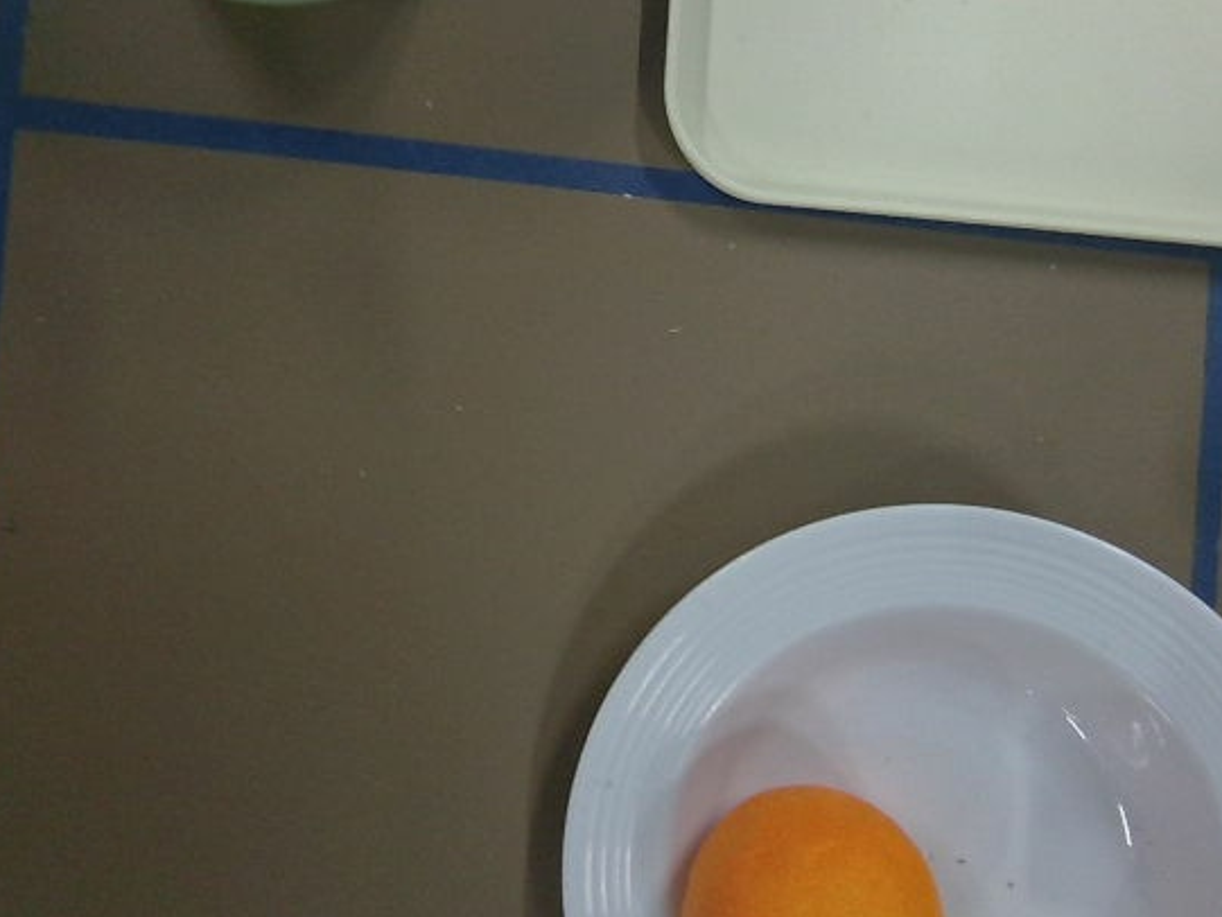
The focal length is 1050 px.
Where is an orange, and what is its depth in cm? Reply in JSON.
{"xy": [805, 859], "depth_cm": 30.5}
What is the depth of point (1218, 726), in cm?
33.1
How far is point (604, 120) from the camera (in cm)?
34.0
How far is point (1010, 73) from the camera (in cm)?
35.5
